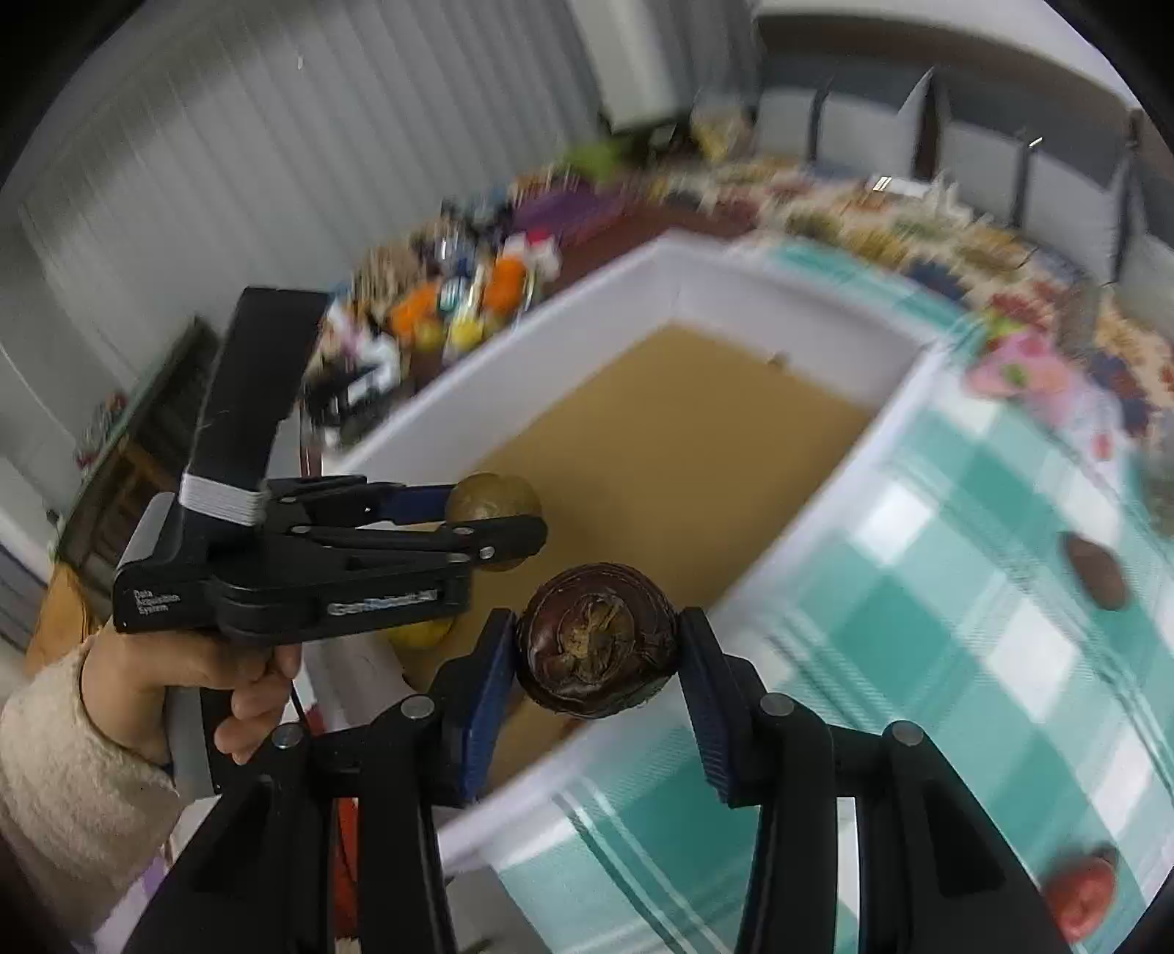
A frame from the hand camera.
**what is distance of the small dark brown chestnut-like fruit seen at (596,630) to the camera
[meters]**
0.106m

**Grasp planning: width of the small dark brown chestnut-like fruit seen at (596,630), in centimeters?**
4.0cm

